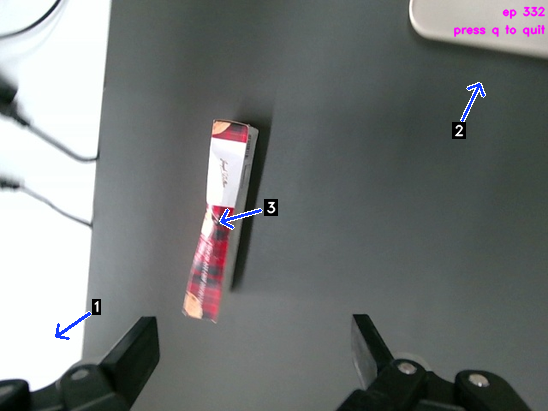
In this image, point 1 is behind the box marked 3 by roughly 162 millimeters.
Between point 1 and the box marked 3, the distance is 384 millimeters.
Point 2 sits 393 millimeters from the camera.
